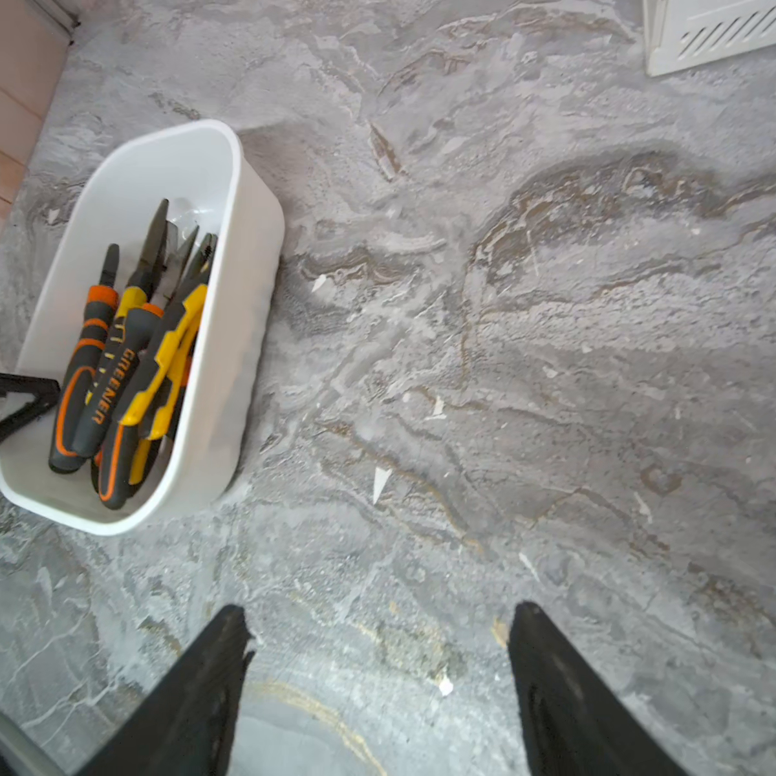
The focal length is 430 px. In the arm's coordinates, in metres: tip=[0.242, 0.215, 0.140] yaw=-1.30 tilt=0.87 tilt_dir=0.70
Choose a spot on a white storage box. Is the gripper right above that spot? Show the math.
White storage box: pixel (185, 165)
Spot straight below the gripper: (507, 578)
Offset right in the image ≈ -0.199 m
Offset up in the image ≈ 0.255 m
Image right, in the arm's axes = (cos(yaw), sin(yaw)) = (cos(-1.30), sin(-1.30)) = (0.267, -0.964)
Image up, in the arm's axes = (-sin(yaw), cos(yaw)) = (0.964, 0.267)
Move = offset right × image right + offset up × image up = -0.199 × (0.267, -0.964) + 0.255 × (0.964, 0.267) = (0.193, 0.260) m
Goal = tip + move = (0.242, 0.215) + (0.193, 0.260) = (0.435, 0.475) m
Distance to move = √(0.193² + 0.260²) = 0.324 m
Lined up (within 0.02 m)? 0.324 ≥ 0.02, so no
